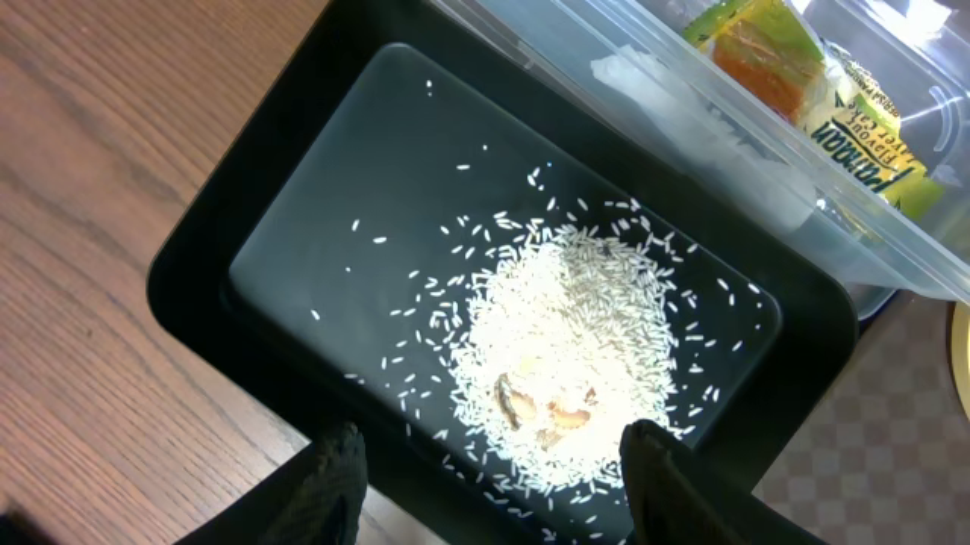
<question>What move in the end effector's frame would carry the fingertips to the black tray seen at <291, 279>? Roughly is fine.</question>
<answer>0.10 metres to the left, 0.04 metres down and 0.16 metres forward</answer>
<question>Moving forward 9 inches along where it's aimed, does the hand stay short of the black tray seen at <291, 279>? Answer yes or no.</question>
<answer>no</answer>
